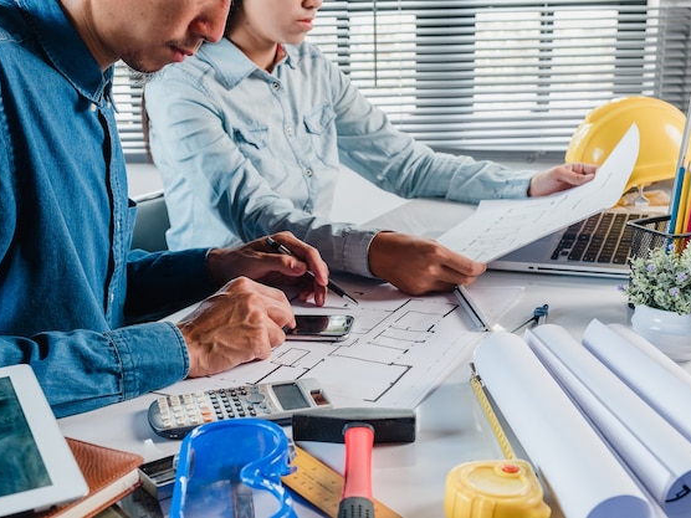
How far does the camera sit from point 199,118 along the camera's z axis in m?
1.56

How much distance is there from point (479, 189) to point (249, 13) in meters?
0.58

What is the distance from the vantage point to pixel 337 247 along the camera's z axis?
1.31 meters

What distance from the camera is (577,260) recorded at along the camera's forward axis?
1326 mm

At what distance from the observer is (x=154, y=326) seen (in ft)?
3.05

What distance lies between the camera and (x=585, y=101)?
8.48ft

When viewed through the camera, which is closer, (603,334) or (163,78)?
(603,334)

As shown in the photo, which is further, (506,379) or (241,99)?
(241,99)

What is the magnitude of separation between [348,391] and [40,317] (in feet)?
1.26

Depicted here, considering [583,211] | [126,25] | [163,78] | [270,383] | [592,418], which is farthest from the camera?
[163,78]

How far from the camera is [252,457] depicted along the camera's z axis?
0.64m

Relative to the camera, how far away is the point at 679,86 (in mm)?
2501

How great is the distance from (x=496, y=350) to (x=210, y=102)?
98 cm

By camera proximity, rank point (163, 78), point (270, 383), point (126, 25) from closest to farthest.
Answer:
point (270, 383) < point (126, 25) < point (163, 78)

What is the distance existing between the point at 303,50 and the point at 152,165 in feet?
3.15

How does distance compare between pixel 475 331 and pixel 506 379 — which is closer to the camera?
pixel 506 379

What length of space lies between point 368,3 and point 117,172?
5.34 ft

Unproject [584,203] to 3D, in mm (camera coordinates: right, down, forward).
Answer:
(388, -91, 1397)

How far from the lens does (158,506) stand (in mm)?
655

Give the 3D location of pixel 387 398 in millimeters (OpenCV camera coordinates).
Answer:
(41, 137, 848)

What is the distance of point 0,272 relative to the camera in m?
0.97

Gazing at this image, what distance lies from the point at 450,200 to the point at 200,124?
23.8 inches

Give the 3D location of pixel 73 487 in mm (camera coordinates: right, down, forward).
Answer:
(-172, 145, 549)
